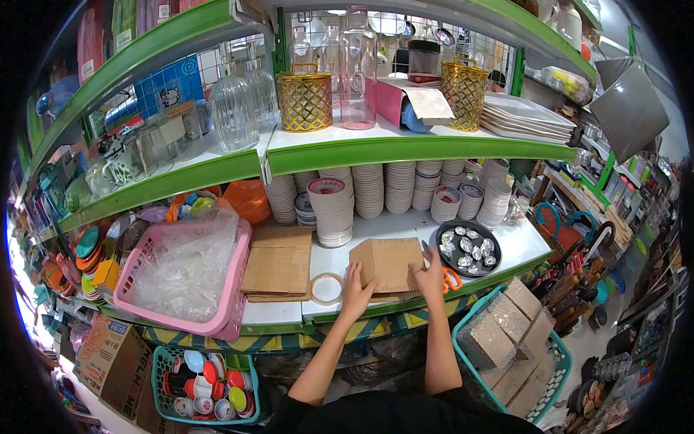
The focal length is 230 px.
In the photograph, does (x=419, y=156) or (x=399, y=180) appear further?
(x=399, y=180)

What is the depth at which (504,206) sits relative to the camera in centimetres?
59.7

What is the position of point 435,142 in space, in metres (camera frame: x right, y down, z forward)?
(0.152, -0.128, 0.350)

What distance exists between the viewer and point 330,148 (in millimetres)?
335

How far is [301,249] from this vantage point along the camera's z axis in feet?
1.797

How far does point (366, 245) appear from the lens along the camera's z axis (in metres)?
0.586

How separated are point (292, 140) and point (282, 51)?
339mm

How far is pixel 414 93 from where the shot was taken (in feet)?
1.063

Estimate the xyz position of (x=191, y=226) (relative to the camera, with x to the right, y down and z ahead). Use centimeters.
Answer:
(-42.9, 2.7, 51.5)

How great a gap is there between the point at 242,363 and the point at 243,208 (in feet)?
1.808

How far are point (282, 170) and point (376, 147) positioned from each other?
0.154 meters

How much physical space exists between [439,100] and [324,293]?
1.584ft

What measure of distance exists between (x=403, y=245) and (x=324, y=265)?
217 millimetres

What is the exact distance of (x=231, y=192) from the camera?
2.240ft

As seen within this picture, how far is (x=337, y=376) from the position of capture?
3.599 feet

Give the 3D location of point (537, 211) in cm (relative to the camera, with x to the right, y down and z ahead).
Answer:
(83.9, -2.0, 72.8)

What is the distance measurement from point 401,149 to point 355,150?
0.257 feet

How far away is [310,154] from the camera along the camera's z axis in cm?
33.4

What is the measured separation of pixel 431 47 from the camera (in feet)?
1.402
